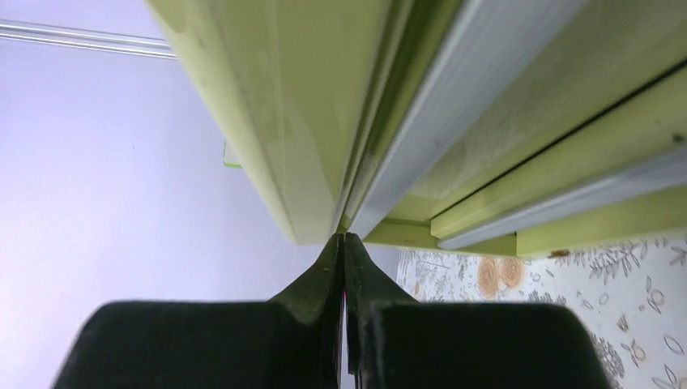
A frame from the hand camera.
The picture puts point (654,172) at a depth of 9.2cm.
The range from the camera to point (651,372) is 15.4cm.
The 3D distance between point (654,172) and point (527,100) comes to 3.9cm.
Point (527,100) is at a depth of 9.2cm.
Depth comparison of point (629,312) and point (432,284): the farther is point (432,284).
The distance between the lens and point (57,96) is 73.2cm.
